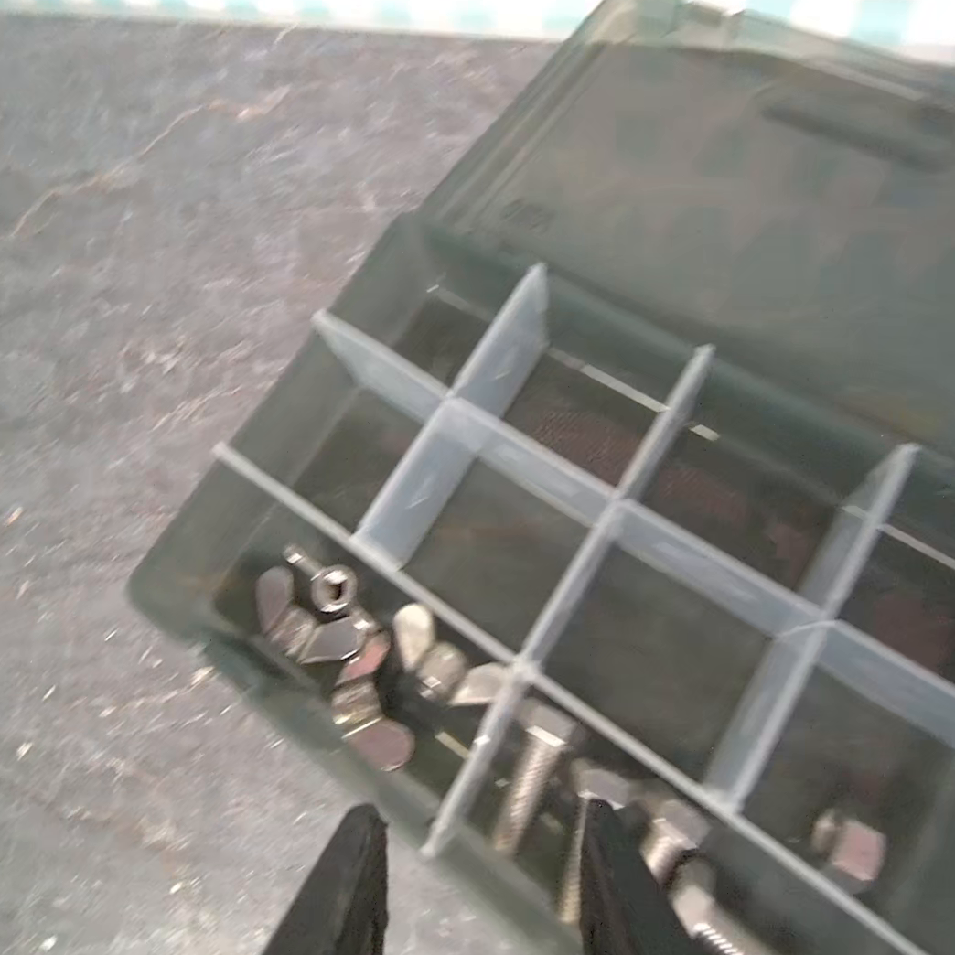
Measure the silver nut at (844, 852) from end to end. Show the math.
True size ~ 2.1 cm
Endpoints: (829, 879), (862, 822)
Apparent size = sqrt((862 - 829)**2 + (879 - 822)**2) = 66 px
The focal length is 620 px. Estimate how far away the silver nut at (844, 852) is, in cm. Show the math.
Distance = focal length * true size / apparent size = 620 * 2.1 / 66 = 19.7 cm
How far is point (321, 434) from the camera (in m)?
0.297
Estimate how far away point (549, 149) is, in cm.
33.0
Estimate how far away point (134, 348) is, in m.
0.344
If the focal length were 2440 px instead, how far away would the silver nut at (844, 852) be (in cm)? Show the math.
Distance = focal length * true size / apparent size = 2440 * 2.1 / 66 = 77.6 cm
